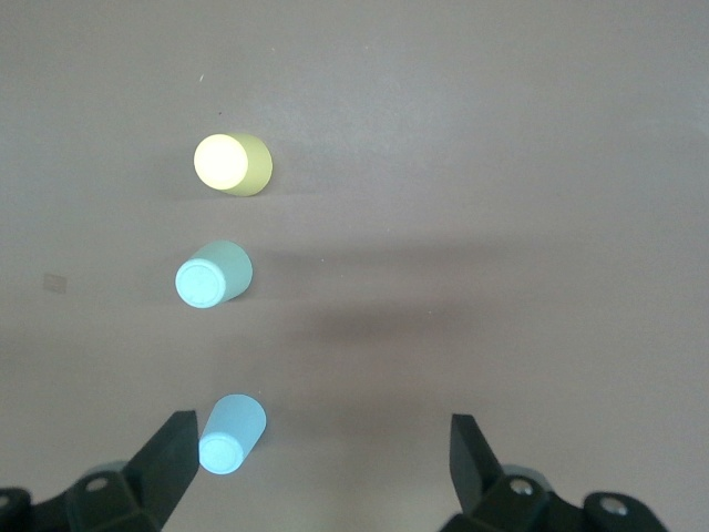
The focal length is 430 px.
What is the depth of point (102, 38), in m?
0.497
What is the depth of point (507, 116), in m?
0.510
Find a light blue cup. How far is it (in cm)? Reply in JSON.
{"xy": [232, 435], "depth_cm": 51.2}
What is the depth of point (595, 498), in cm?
10.0
